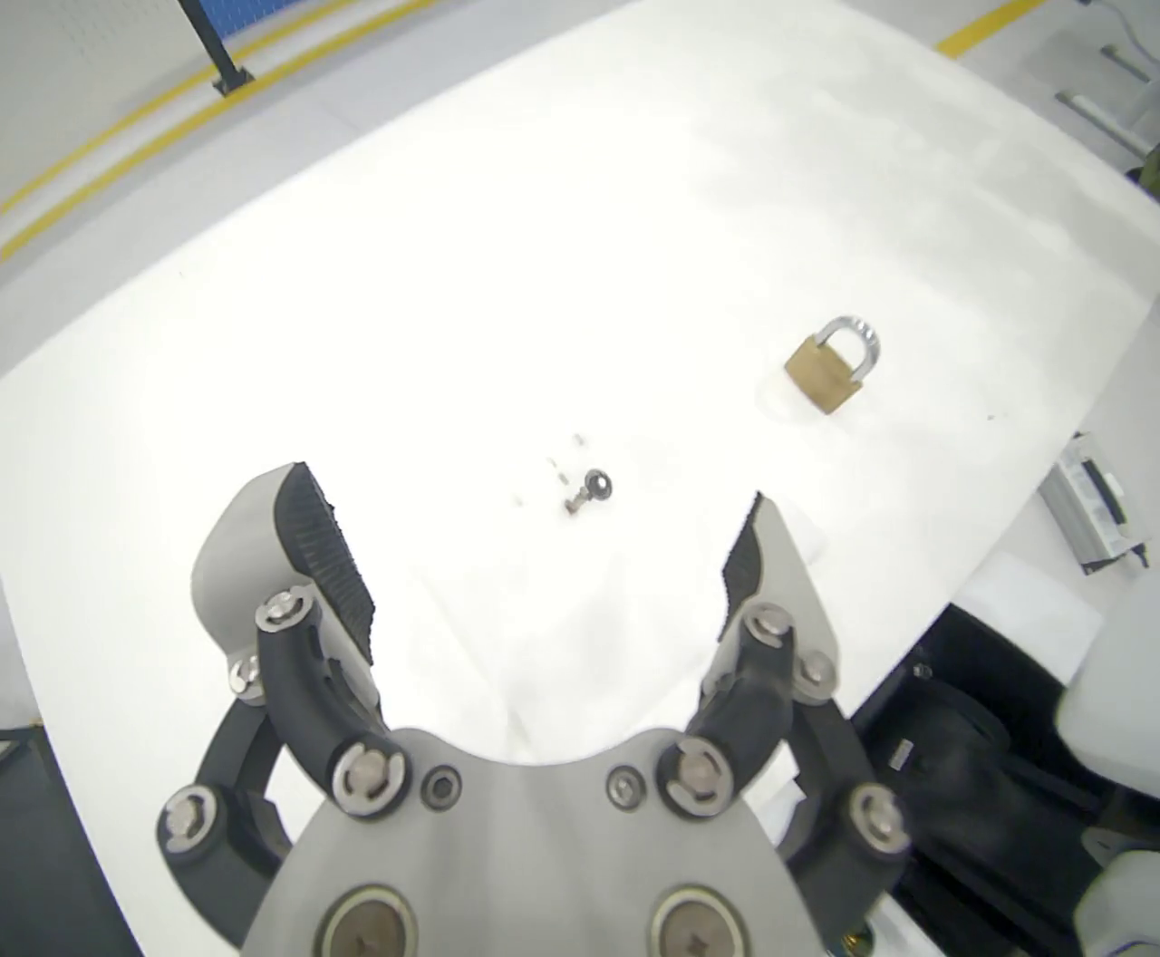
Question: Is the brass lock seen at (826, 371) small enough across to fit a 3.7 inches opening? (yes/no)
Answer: Yes.

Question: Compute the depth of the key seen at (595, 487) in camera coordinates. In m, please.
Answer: 0.272 meters.

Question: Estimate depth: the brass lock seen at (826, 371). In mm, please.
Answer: 267 millimeters.

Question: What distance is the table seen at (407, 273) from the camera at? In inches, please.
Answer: 13.4 inches.

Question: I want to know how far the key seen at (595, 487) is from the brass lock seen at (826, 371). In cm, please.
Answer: 16.2 centimeters.

